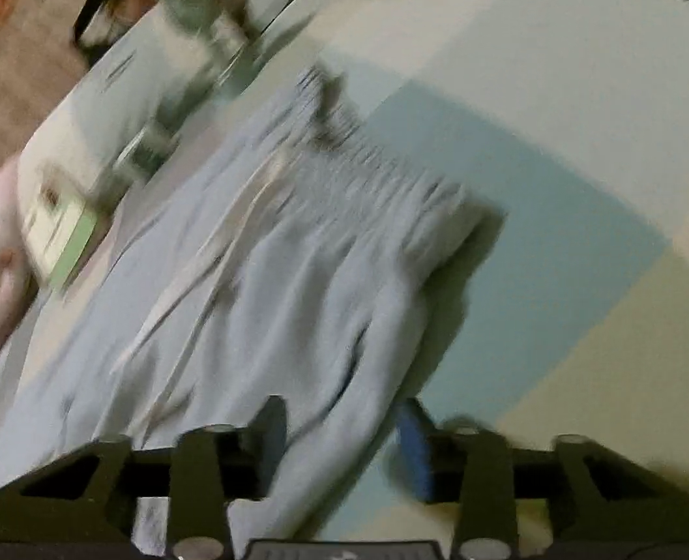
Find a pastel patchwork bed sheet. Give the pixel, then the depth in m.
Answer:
(587, 124), 0.194 m

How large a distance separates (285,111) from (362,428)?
1.073 ft

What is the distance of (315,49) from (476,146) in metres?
0.37

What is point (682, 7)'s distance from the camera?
184 millimetres

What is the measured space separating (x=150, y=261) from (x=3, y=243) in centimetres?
80.4

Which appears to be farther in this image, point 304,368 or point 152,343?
point 152,343

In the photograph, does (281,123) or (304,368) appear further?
(281,123)

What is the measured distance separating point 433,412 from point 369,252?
7.2cm

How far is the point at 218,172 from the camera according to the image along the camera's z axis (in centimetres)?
48.6

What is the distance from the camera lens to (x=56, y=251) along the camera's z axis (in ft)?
2.67

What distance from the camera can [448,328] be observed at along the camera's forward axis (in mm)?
189

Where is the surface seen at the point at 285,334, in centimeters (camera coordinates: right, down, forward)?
(-2.6, 2.4, 21.3)

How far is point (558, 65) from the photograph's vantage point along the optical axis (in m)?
0.23

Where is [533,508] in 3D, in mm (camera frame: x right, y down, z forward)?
(55, 66, 123)

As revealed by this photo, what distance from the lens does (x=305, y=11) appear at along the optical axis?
69.4 cm

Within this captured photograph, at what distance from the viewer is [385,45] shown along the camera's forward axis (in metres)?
0.40

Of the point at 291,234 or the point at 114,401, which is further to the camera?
the point at 114,401

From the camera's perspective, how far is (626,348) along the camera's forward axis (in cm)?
13.9

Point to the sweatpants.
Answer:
(294,266)
